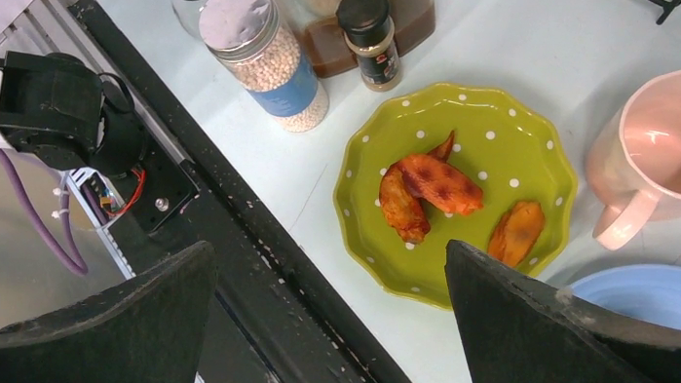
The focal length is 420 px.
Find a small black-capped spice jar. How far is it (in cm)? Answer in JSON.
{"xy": [363, 19], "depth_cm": 31.6}
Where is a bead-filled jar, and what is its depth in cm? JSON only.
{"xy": [249, 39], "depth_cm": 28.6}
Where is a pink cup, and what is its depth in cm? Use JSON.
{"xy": [664, 153], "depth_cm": 32.9}
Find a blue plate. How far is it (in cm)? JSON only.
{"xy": [676, 297], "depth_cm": 29.9}
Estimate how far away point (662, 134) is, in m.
0.33
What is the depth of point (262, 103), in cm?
36.6
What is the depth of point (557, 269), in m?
0.34
